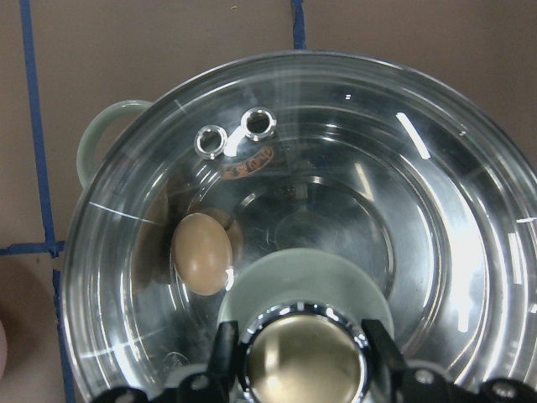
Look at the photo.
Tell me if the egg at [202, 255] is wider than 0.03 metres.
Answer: Yes
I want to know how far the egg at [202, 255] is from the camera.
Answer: ~10.3 inches
